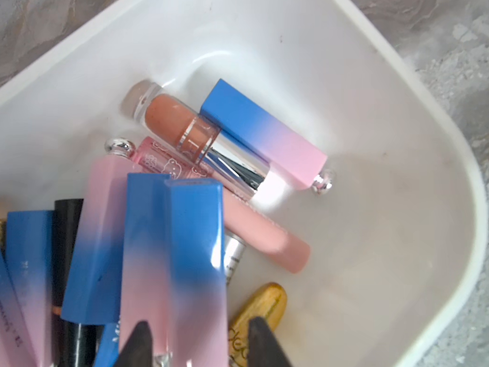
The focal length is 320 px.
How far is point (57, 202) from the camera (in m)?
0.160
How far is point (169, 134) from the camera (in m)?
0.163
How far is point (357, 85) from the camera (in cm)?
14.5
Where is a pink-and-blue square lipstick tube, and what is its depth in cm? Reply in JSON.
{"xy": [298, 160], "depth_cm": 16.6}
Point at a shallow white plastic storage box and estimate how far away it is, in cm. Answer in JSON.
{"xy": [241, 14], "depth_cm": 16.2}
